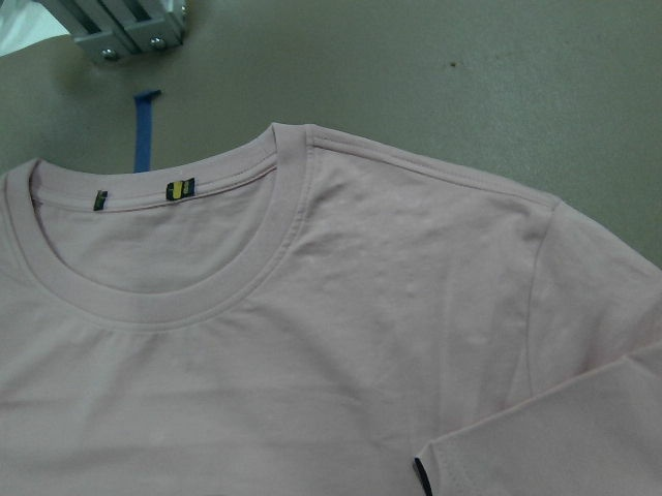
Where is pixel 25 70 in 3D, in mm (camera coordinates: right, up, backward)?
(-211, 121, -327)

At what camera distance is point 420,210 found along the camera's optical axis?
0.805 ft

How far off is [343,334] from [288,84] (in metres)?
0.152

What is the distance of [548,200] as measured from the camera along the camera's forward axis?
0.234m

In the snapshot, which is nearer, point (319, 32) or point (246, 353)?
point (246, 353)

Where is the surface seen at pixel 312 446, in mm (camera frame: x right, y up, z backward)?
(-9, -93, -221)

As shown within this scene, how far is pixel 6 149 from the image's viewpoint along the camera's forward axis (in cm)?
31.0

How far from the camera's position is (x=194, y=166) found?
279 mm

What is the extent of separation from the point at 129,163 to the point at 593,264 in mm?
259

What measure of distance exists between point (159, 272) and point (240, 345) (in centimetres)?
6.4

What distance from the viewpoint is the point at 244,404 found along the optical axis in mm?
233

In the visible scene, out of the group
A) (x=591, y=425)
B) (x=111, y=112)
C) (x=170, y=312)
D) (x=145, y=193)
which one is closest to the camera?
(x=591, y=425)

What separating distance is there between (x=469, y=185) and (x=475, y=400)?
0.344ft

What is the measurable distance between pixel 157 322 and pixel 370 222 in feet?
0.409

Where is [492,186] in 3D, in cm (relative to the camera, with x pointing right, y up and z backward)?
(8.1, 3.0, -24.2)

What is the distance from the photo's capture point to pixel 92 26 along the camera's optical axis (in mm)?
283

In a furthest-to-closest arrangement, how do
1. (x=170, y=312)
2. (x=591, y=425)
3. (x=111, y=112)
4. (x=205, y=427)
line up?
(x=111, y=112) > (x=170, y=312) > (x=205, y=427) > (x=591, y=425)

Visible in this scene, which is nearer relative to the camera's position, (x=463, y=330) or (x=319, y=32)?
(x=463, y=330)

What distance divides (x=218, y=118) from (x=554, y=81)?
0.189 meters

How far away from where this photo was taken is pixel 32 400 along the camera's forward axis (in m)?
0.255

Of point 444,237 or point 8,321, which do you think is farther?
point 8,321

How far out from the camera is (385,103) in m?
0.268

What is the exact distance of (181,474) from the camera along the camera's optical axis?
0.229 meters
